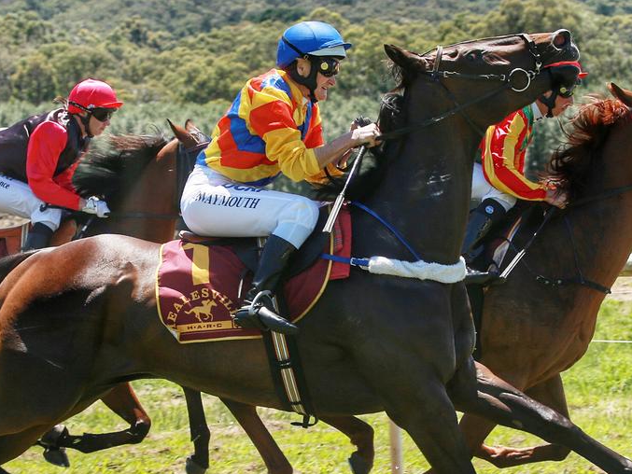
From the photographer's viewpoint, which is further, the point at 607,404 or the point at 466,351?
the point at 607,404

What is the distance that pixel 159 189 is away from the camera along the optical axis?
309 inches

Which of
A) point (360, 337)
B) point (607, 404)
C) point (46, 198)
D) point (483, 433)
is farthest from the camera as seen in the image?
point (607, 404)

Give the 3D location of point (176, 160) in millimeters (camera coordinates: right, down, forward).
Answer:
(-976, -540, 7844)

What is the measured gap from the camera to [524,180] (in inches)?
269

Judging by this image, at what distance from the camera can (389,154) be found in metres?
5.30

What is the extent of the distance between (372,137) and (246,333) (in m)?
1.06

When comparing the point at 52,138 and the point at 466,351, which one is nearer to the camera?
the point at 466,351

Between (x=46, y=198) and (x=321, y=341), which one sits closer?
(x=321, y=341)

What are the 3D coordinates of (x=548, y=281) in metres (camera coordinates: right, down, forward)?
(1.39, 0.27, 6.72)

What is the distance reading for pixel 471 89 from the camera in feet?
17.0

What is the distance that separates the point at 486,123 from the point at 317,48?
0.86 meters

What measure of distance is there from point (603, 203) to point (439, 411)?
8.20ft

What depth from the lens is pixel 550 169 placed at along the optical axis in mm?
7073

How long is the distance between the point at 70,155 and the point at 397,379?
3.86 m

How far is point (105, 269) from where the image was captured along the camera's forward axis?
17.7 feet

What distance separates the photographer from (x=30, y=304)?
541 cm

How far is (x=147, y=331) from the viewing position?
17.2 feet

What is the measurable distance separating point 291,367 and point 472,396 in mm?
987

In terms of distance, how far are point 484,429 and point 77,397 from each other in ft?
7.79

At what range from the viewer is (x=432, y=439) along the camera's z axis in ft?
16.2

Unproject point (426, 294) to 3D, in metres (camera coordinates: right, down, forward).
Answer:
(0.49, 0.25, 4.98)

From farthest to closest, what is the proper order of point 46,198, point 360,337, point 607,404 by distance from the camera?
point 607,404, point 46,198, point 360,337
